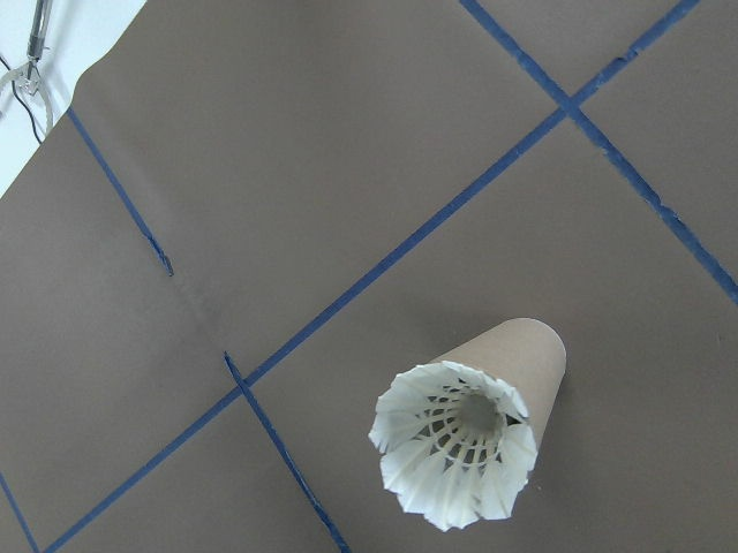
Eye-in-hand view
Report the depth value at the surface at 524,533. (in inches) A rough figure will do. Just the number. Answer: 17
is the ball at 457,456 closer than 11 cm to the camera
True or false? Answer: false
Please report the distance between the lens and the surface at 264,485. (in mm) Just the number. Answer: 545
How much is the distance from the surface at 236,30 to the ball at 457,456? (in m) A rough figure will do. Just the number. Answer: 0.47
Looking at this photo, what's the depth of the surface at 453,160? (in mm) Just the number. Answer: 456
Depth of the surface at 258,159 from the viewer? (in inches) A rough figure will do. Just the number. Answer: 21
